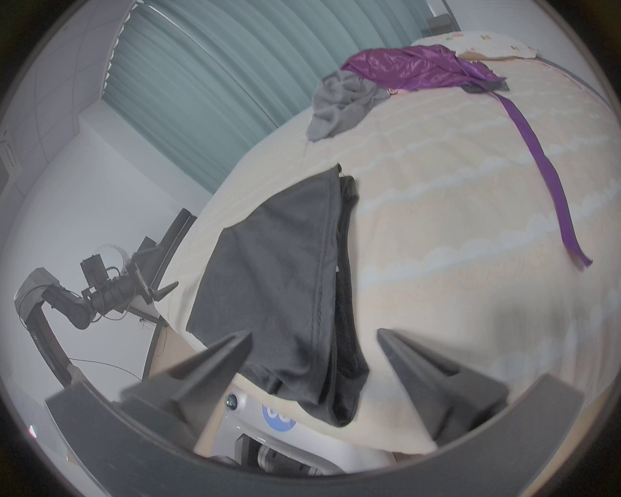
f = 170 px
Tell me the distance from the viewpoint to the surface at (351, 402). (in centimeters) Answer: I'd estimate 8.1cm.
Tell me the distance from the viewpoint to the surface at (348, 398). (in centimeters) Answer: I'd estimate 8.1cm.
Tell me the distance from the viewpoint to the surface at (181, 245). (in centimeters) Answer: I'd estimate 83.4cm.
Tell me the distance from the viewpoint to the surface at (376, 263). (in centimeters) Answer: I'd estimate 12.8cm.
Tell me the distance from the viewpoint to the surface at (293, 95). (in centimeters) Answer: I'd estimate 116.0cm.
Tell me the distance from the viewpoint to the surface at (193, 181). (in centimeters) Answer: I'd estimate 215.3cm.
